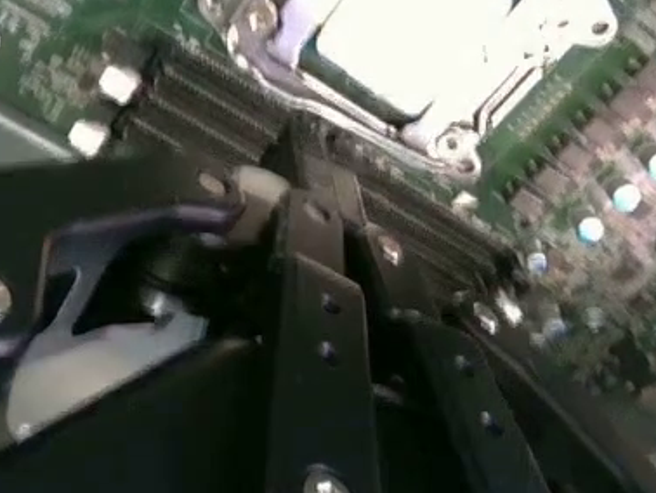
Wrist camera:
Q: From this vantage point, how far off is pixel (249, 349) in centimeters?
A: about 8.7 cm
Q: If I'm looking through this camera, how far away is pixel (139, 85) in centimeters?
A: about 19.0 cm
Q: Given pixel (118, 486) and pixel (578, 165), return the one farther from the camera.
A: pixel (578, 165)
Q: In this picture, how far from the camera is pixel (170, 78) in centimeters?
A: about 19.9 cm
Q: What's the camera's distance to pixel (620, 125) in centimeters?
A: about 21.5 cm
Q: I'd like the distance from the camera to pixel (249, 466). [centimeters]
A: about 6.8 cm
